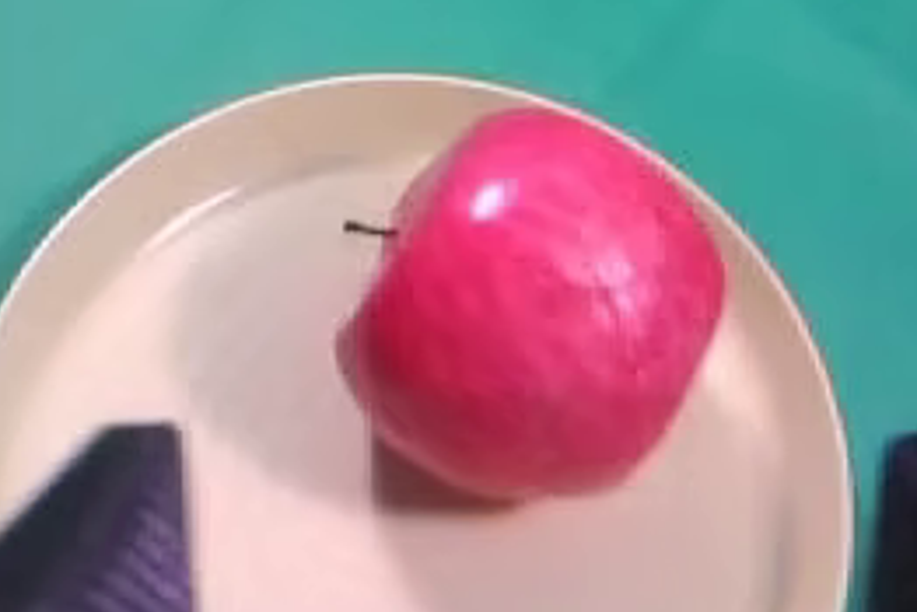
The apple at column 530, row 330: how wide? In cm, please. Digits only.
7.5
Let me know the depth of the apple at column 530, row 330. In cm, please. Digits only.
31.4
